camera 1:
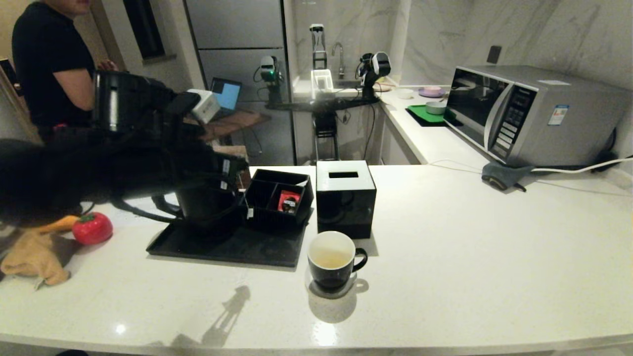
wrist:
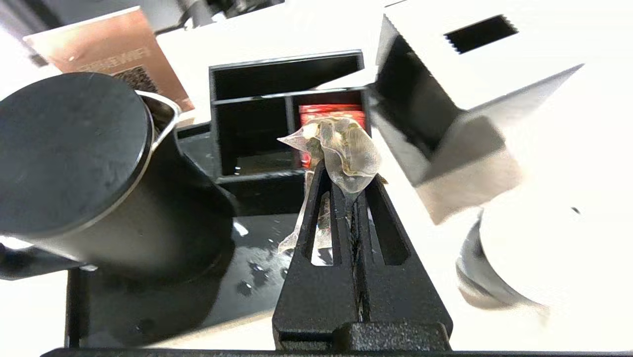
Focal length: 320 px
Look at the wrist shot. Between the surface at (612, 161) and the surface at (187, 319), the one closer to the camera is the surface at (187, 319).
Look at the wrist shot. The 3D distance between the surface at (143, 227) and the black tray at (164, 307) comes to 15 cm.
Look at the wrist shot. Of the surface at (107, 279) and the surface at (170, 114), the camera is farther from the surface at (107, 279).
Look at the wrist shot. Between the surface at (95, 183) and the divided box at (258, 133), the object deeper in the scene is the divided box at (258, 133).
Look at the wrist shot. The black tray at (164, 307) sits 33 cm from the camera.
